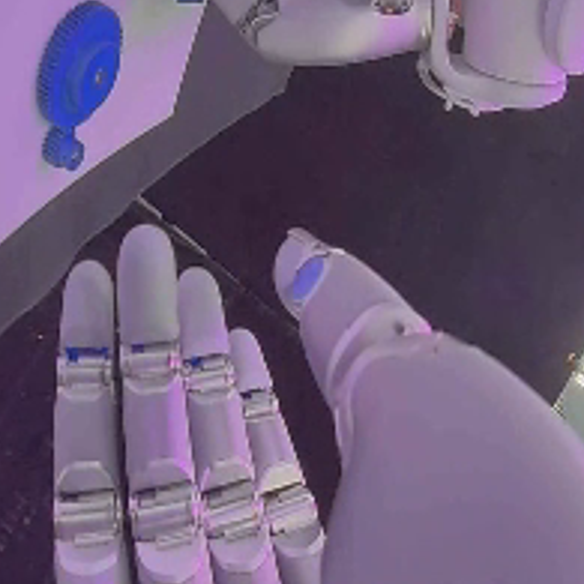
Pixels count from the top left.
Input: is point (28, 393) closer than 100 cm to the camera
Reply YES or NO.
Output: YES
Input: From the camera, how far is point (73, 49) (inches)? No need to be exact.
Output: about 8 in
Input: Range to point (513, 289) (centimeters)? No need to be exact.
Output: about 100 cm
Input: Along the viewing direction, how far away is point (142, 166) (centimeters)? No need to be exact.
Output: about 40 cm
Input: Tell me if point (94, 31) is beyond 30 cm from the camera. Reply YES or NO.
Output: NO
